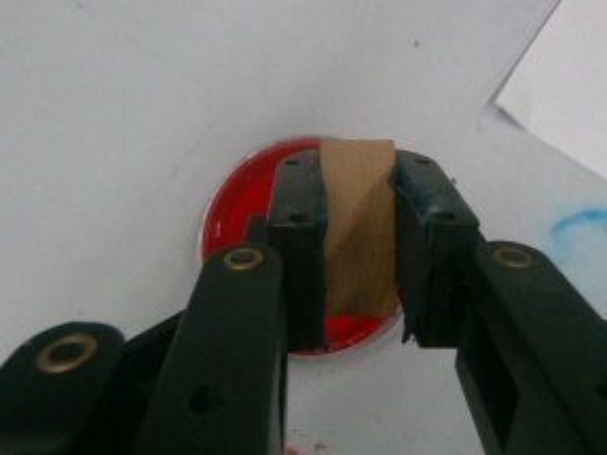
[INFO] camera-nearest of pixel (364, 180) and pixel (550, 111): pixel (364, 180)
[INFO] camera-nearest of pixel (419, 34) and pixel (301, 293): pixel (301, 293)
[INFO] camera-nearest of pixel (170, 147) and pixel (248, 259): pixel (248, 259)
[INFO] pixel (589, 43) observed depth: 7 inches
